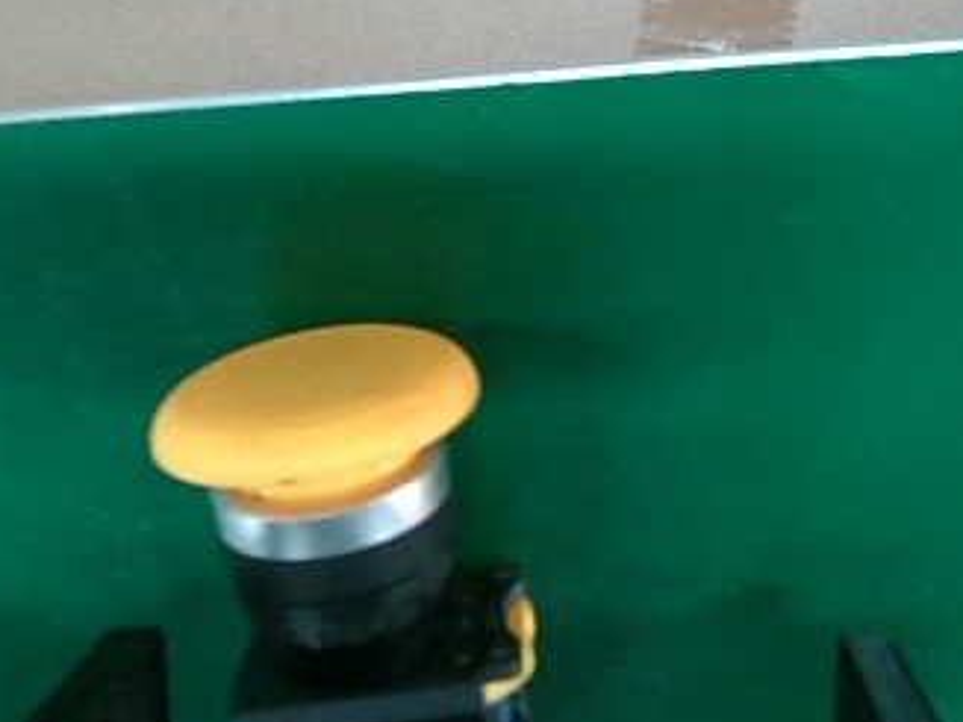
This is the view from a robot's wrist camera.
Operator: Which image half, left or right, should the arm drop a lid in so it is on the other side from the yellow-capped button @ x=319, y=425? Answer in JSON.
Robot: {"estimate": "right"}
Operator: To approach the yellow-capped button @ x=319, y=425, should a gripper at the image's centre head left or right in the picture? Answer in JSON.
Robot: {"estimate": "left"}
